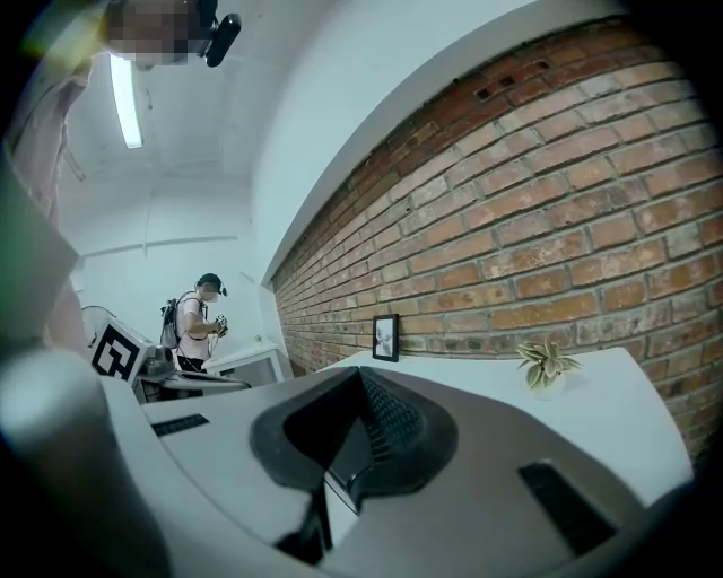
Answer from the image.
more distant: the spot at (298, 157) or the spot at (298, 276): The spot at (298, 276).
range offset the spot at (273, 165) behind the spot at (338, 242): 0.27 m.
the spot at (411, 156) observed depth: 0.42 m.
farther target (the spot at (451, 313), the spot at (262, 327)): The spot at (262, 327).
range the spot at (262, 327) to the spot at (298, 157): 1.91 m.
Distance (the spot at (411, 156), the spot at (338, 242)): 0.46 m.
